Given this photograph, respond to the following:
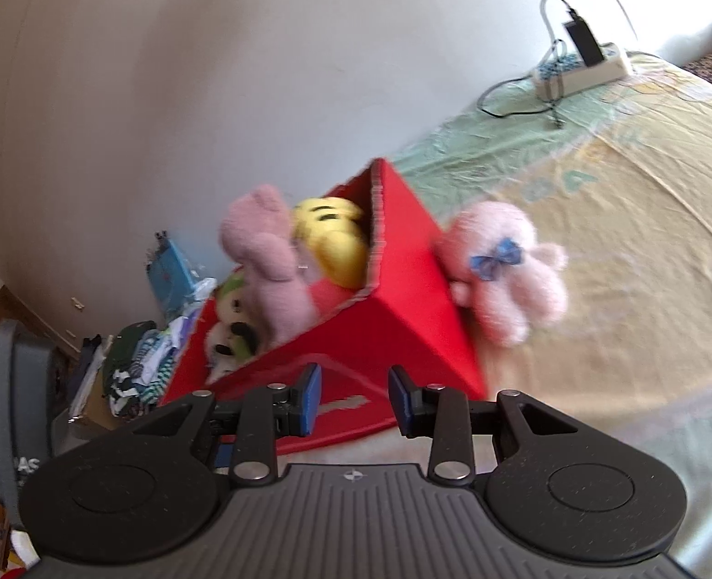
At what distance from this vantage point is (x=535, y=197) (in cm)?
31.1

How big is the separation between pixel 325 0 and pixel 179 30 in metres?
0.327

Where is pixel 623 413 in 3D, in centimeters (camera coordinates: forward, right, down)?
(14.3, 15.5, 7.2)

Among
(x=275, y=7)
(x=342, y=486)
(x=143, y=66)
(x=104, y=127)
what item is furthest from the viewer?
(x=104, y=127)

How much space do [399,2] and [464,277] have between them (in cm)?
54.2

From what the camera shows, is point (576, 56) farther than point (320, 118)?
No

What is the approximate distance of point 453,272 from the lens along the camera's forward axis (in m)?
0.262

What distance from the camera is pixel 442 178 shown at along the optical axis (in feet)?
1.567

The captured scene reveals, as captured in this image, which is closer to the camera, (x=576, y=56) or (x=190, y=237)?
(x=576, y=56)

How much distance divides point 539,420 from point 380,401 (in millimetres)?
163

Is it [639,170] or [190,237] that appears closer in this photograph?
[639,170]

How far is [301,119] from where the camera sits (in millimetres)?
649

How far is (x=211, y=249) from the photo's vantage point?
3.097ft

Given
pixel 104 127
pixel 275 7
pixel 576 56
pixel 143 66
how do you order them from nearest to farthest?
pixel 576 56 → pixel 275 7 → pixel 143 66 → pixel 104 127

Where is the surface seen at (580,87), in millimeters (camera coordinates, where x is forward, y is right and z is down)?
(343, 319, -287)

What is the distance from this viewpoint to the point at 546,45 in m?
0.445

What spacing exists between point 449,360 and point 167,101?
0.819 meters

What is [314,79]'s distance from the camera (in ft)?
1.910

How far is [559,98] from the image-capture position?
0.370 m

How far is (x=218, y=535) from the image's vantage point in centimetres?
3.9

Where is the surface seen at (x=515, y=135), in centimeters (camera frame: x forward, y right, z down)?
(40.7, 22.3, -21.6)

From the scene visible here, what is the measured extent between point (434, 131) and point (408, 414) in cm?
64.9

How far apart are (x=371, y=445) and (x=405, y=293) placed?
0.485ft
